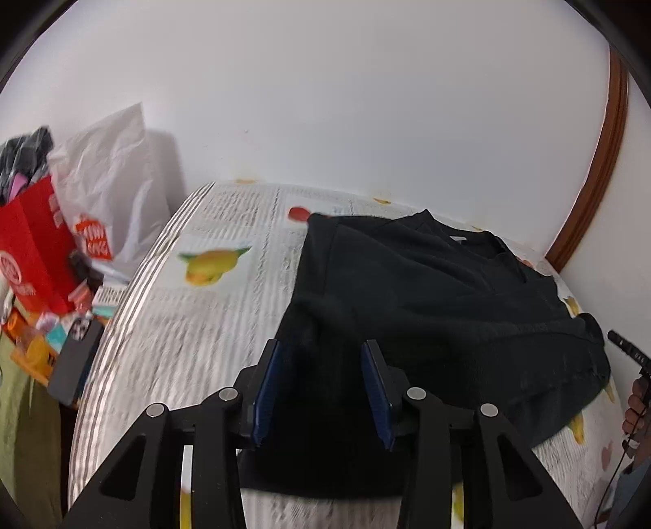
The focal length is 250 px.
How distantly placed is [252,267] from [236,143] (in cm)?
25.0

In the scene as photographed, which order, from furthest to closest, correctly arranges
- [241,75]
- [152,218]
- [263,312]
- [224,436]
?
[152,218] → [241,75] → [263,312] → [224,436]

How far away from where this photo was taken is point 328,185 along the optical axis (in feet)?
1.384

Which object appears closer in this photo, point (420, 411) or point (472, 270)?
point (420, 411)

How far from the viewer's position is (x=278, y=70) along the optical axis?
278 mm

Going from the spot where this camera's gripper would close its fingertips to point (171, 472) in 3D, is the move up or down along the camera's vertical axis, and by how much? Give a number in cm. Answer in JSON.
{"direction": "down", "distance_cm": 1.9}

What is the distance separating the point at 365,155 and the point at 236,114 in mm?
228

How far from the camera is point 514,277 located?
13.75 inches

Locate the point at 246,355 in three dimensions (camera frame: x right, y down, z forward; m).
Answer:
(-0.059, 0.059, 0.188)

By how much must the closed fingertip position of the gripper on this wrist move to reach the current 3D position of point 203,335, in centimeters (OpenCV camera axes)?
(-9.8, 1.1, 6.1)

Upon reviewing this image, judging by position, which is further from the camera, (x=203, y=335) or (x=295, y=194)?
(x=295, y=194)

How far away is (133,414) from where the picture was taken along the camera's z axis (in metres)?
0.128

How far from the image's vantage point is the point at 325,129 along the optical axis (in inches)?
13.88

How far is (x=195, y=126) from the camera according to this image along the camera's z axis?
328 mm

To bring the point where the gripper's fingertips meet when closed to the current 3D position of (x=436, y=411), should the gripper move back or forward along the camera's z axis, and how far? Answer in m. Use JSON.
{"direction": "back", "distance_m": 0.066}

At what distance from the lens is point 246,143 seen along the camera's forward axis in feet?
1.186

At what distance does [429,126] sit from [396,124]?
0.202ft

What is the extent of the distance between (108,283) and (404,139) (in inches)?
23.93

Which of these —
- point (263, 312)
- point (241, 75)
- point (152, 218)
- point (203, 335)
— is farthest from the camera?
point (152, 218)

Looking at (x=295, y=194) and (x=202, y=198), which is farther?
(x=295, y=194)

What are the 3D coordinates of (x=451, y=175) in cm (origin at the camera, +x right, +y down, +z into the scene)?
(24.9, -20.1, 40.1)

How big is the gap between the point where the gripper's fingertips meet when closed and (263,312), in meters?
0.105

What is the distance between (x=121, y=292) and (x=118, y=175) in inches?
8.27

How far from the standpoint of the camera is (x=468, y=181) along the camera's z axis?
40.4 centimetres

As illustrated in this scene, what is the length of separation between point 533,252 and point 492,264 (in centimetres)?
31.1

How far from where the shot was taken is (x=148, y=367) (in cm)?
15.8

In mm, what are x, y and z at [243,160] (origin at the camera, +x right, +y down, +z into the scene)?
(-132, -209, 382)
